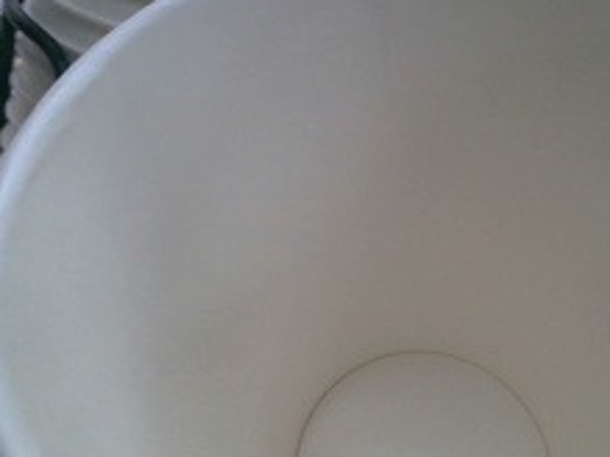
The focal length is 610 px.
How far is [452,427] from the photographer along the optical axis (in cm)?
14.1

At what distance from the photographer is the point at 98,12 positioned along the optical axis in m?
0.223

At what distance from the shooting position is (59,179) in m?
0.080

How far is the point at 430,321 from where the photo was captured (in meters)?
0.144

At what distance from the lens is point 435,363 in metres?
0.148

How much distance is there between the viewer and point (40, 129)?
0.079m

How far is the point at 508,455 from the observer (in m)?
0.135

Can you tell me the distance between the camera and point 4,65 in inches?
8.34

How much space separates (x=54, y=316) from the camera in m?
0.077

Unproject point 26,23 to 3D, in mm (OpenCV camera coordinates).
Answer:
(-100, -74, 227)

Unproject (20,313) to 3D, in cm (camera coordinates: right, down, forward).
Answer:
(-3.2, 1.0, 7.2)
